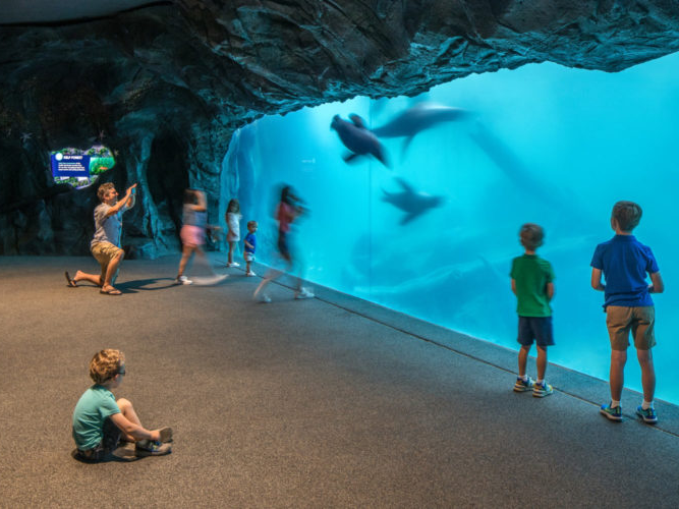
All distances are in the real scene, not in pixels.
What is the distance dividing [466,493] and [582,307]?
25.7 ft

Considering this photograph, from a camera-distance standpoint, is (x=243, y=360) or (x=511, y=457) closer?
(x=511, y=457)

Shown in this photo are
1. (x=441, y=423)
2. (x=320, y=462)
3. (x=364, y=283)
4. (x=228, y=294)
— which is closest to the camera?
(x=320, y=462)

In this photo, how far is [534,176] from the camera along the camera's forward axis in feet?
32.8

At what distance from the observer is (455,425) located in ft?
13.0

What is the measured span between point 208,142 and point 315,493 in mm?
10818

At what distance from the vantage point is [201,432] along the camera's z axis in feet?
12.3

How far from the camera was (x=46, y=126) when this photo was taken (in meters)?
12.1

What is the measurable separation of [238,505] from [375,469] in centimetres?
82

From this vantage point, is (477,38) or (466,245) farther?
(466,245)

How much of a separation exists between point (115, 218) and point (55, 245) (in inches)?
202

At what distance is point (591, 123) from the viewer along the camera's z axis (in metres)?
9.18

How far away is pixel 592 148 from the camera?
30.7 ft

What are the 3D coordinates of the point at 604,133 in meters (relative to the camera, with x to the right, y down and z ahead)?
(4.10, -1.87, 9.05)

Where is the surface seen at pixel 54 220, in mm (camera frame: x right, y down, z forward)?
(-6108, -731, 12189)

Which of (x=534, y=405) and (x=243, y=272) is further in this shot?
(x=243, y=272)

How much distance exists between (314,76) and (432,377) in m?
4.74

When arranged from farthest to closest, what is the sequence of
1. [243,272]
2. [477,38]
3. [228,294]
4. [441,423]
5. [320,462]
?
[243,272], [228,294], [477,38], [441,423], [320,462]

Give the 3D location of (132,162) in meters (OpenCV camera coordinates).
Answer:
(-4.45, -1.98, 12.28)

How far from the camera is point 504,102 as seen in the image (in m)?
9.68

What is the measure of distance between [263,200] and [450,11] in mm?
14033

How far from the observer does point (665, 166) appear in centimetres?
857

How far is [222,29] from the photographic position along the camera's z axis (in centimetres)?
789
